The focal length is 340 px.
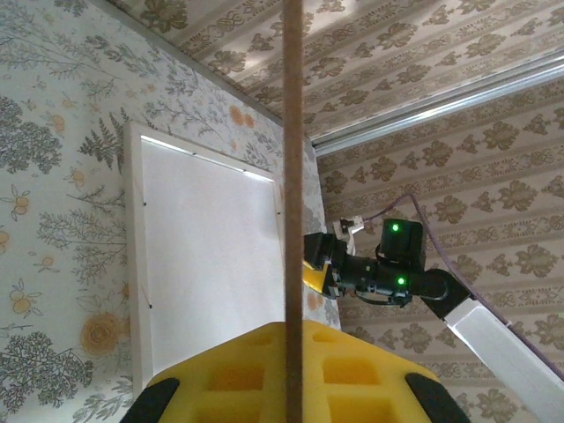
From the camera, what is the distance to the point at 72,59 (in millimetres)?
382

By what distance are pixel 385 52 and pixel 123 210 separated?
0.543 meters

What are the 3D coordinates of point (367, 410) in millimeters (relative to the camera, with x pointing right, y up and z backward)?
(14, -34, -59)

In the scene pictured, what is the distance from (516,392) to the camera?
43.5cm

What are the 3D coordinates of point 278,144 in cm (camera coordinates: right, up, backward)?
(-1.6, 14.9, -76.4)

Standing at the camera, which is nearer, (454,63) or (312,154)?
(454,63)

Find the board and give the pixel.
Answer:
[293,159]

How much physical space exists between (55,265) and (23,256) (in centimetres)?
2.7

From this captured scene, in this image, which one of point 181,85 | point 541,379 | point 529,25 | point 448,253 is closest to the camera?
point 541,379

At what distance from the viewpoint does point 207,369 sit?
0.067 metres

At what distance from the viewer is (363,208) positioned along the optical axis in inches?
35.88

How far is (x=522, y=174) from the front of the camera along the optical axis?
734 millimetres

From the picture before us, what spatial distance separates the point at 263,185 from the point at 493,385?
633 millimetres

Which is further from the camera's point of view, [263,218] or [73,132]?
[263,218]

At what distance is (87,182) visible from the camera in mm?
365

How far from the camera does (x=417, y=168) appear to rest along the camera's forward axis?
0.853 metres

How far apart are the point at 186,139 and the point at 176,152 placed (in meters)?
0.032

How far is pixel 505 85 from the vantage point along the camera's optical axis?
29.66 inches
